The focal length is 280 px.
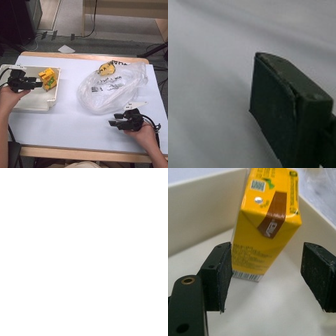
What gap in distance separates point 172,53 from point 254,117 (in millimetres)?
50

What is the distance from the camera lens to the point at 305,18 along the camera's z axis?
0.452 feet

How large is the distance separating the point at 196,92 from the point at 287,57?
0.143ft

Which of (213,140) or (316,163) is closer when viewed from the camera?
(316,163)

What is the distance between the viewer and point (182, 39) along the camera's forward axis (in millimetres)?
136

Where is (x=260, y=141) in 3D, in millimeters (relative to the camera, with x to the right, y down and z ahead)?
(3, 23, 119)

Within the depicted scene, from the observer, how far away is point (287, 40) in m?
0.14

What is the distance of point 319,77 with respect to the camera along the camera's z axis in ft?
0.42

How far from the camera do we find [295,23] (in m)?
0.14

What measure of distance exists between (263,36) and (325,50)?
0.088 ft

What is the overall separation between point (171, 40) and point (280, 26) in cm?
5.3

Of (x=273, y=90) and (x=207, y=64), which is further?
(x=207, y=64)

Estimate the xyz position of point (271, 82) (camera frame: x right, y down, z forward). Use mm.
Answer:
(5, 0, 87)

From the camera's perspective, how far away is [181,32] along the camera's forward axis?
0.14 metres

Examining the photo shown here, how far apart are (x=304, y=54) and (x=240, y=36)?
0.097ft

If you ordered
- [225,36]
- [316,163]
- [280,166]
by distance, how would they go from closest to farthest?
[316,163]
[280,166]
[225,36]

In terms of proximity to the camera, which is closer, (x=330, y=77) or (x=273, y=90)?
(x=273, y=90)

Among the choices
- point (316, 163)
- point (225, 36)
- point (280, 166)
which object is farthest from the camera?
point (225, 36)

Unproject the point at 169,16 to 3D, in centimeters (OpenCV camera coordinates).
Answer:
(-4.3, -3.6, 14.1)

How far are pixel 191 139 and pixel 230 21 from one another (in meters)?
0.06

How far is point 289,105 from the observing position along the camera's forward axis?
7.8cm

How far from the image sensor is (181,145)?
11.8 cm

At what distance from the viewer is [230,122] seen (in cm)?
12.1
